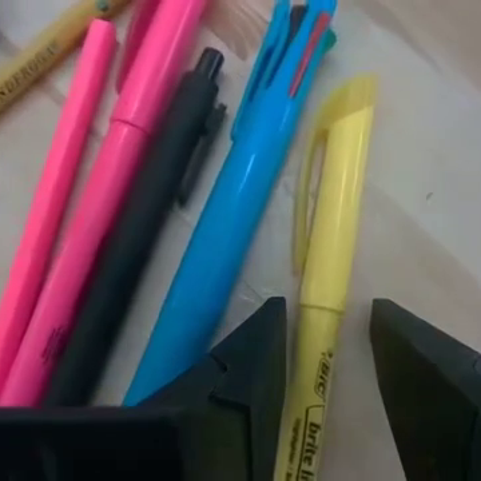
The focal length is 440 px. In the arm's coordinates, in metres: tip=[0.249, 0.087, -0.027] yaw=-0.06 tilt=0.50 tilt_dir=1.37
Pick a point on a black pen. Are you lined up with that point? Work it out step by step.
Black pen: at (147, 201)
Spot straight below the gripper: (330, 317)
Gap right in the picture ≈ -0.045 m
Gap up in the picture ≈ 0.027 m
Picture right, in the arm's axes = (cos(yaw), sin(yaw)) = (cos(-0.06), sin(-0.06)) = (0.998, -0.060)
Picture up, in the arm's axes = (-sin(yaw), cos(yaw)) = (0.060, 0.998)
Move = gap right * picture right + gap up * picture up = -0.045 * (0.998, -0.060) + 0.027 * (0.060, 0.998) = (-0.043, 0.030) m
New position = tip + move = (0.249, 0.087) + (-0.043, 0.030) = (0.206, 0.117) m
Distance to move = sqrt((-0.043)^2 + 0.030^2) = 0.052 m
Lined up (within 0.02 m)? 0.052 >= 0.02, so no
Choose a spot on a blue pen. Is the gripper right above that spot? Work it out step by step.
Blue pen: at (241, 187)
Spot straight below the gripper: (330, 317)
Gap right in the picture ≈ -0.023 m
Gap up in the picture ≈ 0.030 m
Picture right, in the arm's axes = (cos(yaw), sin(yaw)) = (cos(-0.06), sin(-0.06)) = (0.998, -0.060)
Picture up, in the arm's axes = (-sin(yaw), cos(yaw)) = (0.060, 0.998)
Move = gap right * picture right + gap up * picture up = -0.023 * (0.998, -0.060) + 0.030 * (0.060, 0.998) = (-0.021, 0.031) m
New position = tip + move = (0.249, 0.087) + (-0.021, 0.031) = (0.228, 0.118) m
Distance to move = sqrt((-0.021)^2 + 0.031^2) = 0.037 m
Lined up (within 0.02 m)? 0.037 >= 0.02, so no
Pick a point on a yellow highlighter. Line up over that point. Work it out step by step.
Yellow highlighter: at (328, 229)
Spot straight below the gripper: (330, 317)
Gap right in the picture ≈ -0.002 m
Gap up in the picture ≈ 0.022 m
Picture right, in the arm's axes = (cos(yaw), sin(yaw)) = (cos(-0.06), sin(-0.06)) = (0.998, -0.060)
Picture up, in the arm's axes = (-sin(yaw), cos(yaw)) = (0.060, 0.998)
Move = gap right * picture right + gap up * picture up = -0.002 * (0.998, -0.060) + 0.022 * (0.060, 0.998) = (-0.001, 0.022) m
New position = tip + move = (0.249, 0.087) + (-0.001, 0.022) = (0.248, 0.109) m
Distance to move = sqrt((-0.001)^2 + 0.022^2) = 0.022 m
Already lined up (within 0.02 m)? 0.022 >= 0.02, so no
